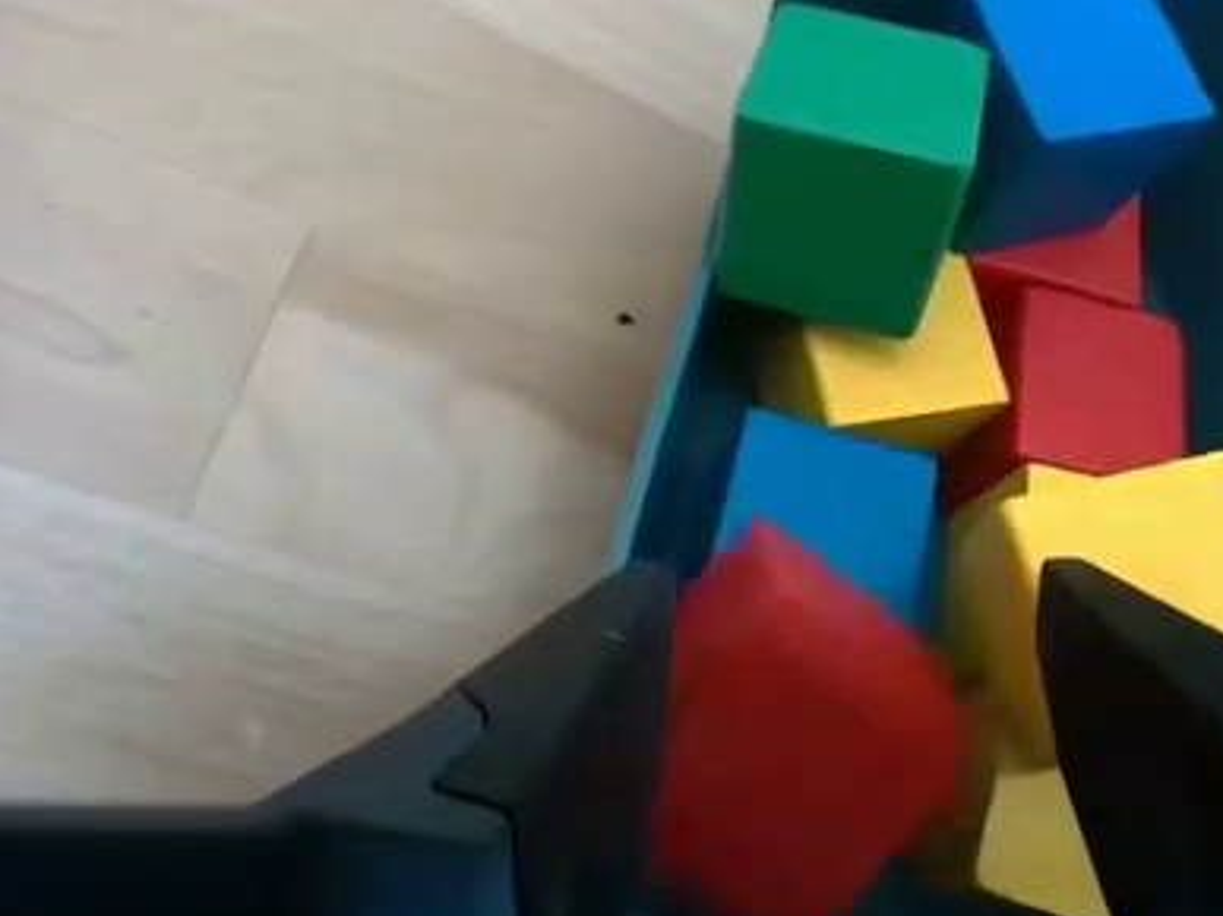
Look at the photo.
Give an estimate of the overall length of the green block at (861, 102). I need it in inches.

1.6

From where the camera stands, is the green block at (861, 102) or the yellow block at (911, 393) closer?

green block

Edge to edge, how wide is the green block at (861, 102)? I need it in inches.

1.1

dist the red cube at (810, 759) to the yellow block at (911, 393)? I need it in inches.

2.1

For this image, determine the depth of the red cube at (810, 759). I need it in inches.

5.0

